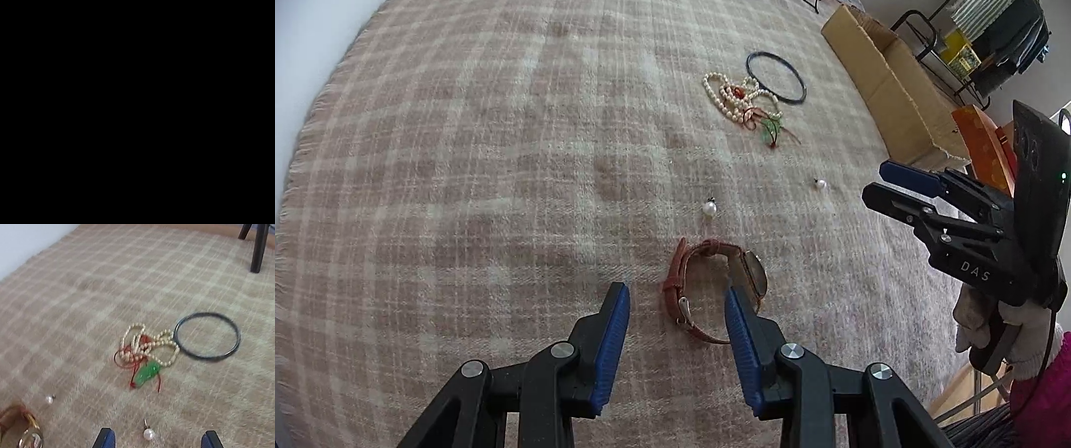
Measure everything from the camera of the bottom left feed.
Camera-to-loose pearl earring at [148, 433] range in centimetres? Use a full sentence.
Relative to the camera, the loose pearl earring at [148, 433] sits at a depth of 16.4 centimetres.
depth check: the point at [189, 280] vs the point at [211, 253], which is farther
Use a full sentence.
In terms of distance to the camera, between the point at [189, 280] and the point at [211, 253] the larger belongs to the point at [211, 253].
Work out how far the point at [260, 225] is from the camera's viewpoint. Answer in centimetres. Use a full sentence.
In this image, the depth of the point at [260, 225] is roughly 30.2 centimetres.
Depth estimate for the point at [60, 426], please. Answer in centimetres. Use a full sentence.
The depth of the point at [60, 426] is 18.7 centimetres.
